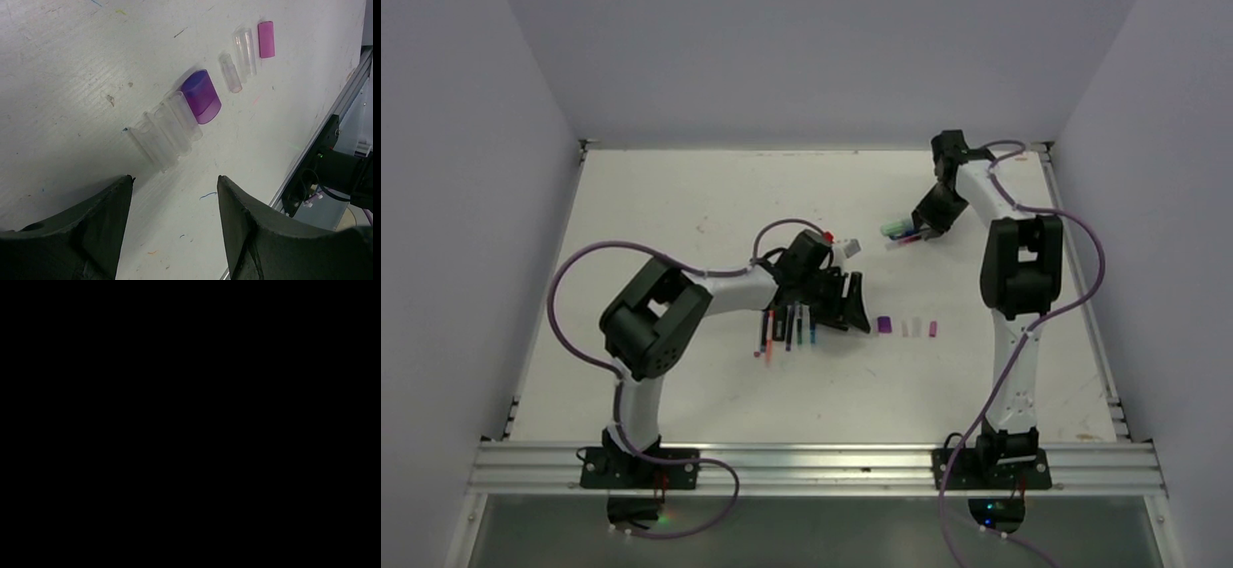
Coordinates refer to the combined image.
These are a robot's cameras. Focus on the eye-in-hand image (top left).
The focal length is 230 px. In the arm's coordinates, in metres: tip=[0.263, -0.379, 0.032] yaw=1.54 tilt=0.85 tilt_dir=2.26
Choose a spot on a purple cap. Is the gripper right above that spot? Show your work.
Purple cap: pixel (201, 96)
Going straight down, the gripper lands at: (158, 168)
Gap right in the image ~ 0.029 m
Gap up in the image ~ 0.050 m
Image right, in the arm's axes = (cos(yaw), sin(yaw)) = (cos(1.54), sin(1.54)) = (0.031, 1.000)
Image up, in the arm's axes = (-sin(yaw), cos(yaw)) = (-1.000, 0.031)
Move = gap right * image right + gap up * image up = 0.029 * (0.031, 1.000) + 0.050 * (-1.000, 0.031) = (-0.049, 0.031) m
Goal = tip + move = (0.263, -0.379) + (-0.049, 0.031) = (0.214, -0.348) m
Distance to move = sqrt((-0.049)**2 + 0.031**2) = 0.058 m
Lined up (within 0.02 m)? 0.058 >= 0.02, so no
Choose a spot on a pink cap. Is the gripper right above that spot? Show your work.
Pink cap: pixel (266, 39)
Going straight down, the gripper lands at: (158, 168)
Gap right in the image ~ 0.119 m
Gap up in the image ~ 0.095 m
Image right, in the arm's axes = (cos(yaw), sin(yaw)) = (cos(1.54), sin(1.54)) = (0.031, 1.000)
Image up, in the arm's axes = (-sin(yaw), cos(yaw)) = (-1.000, 0.031)
Move = gap right * image right + gap up * image up = 0.119 * (0.031, 1.000) + 0.095 * (-1.000, 0.031) = (-0.091, 0.122) m
Goal = tip + move = (0.263, -0.379) + (-0.091, 0.122) = (0.172, -0.257) m
Distance to move = sqrt((-0.091)**2 + 0.122**2) = 0.152 m
Lined up (within 0.02 m)? 0.152 >= 0.02, so no
